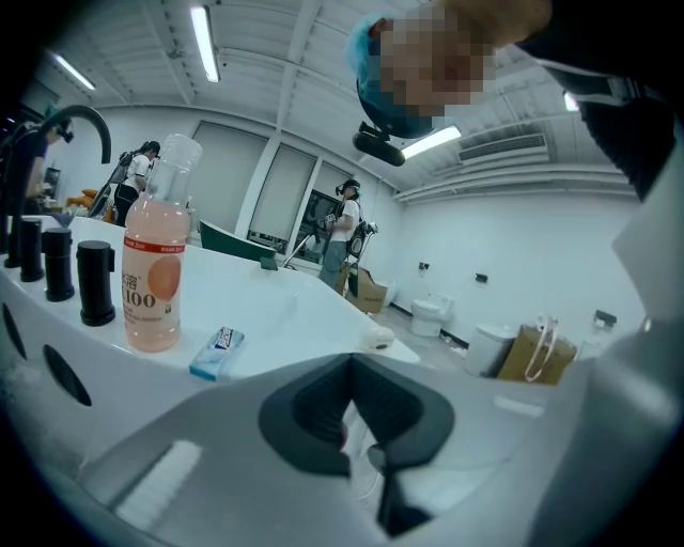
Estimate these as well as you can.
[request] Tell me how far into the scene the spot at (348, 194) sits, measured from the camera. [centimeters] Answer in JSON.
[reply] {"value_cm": 151.9}
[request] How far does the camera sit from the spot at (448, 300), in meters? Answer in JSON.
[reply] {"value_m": 2.040}
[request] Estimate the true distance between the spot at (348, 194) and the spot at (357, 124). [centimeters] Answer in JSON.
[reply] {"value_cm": 165.0}
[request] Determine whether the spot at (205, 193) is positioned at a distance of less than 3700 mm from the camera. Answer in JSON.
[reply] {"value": true}
